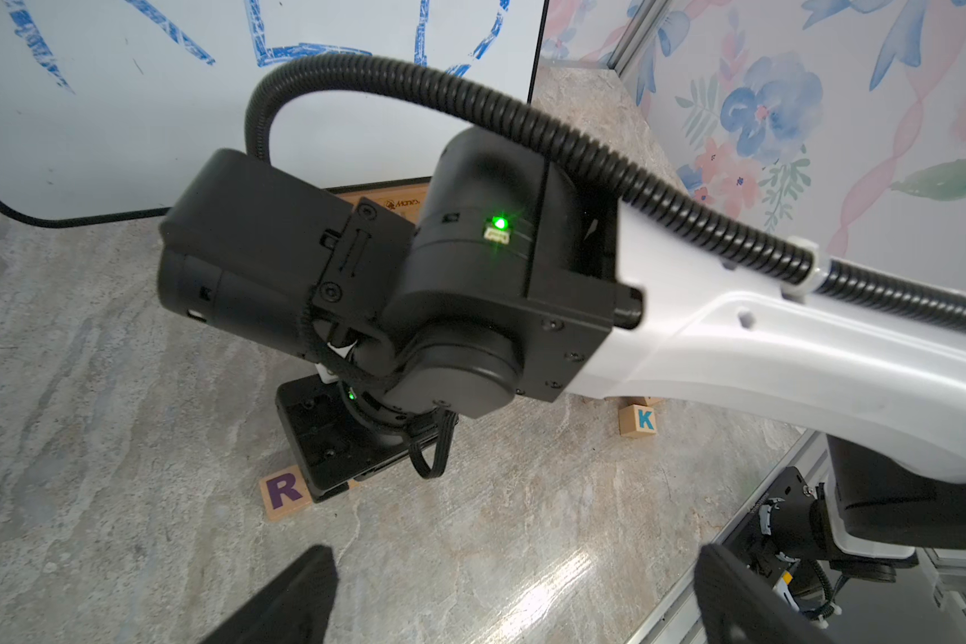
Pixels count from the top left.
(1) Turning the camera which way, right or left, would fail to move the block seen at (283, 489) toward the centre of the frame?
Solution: right
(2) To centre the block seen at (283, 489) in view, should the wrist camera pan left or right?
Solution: left
